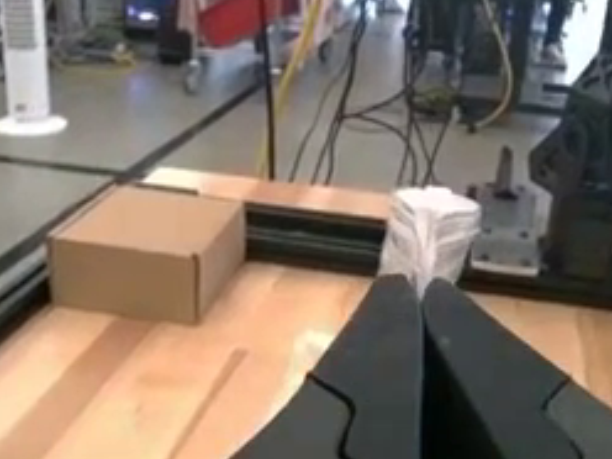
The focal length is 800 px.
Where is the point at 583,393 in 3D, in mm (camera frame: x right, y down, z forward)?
(25, 15, 72)

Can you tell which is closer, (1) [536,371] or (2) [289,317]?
(1) [536,371]

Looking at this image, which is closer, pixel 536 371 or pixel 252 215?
pixel 536 371

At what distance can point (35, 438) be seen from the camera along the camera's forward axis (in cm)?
42.9

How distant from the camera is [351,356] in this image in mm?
80

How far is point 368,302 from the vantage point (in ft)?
0.32

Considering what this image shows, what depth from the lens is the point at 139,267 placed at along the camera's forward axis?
1.742ft

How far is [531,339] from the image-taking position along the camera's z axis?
0.54m

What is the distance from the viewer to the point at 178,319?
1.763ft

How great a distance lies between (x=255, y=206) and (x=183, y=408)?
25.0cm

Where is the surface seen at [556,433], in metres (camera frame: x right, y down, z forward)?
(0.020, 0.016, 0.065)

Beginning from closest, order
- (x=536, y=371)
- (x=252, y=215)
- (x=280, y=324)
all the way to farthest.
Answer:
1. (x=536, y=371)
2. (x=280, y=324)
3. (x=252, y=215)

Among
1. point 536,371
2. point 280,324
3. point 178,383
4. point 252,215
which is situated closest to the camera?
point 536,371

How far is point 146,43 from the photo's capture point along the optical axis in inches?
177.29

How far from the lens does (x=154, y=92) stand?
4.00m

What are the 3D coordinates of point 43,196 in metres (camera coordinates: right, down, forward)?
(-0.870, -0.113, 2.687)

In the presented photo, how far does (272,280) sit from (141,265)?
4.36 inches

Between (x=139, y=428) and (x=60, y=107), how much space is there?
3.47 meters

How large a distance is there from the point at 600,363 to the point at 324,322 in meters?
0.18

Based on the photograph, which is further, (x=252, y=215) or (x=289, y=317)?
(x=252, y=215)

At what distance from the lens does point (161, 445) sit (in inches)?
16.82

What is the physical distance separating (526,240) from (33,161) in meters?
2.66

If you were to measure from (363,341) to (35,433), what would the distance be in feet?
1.28
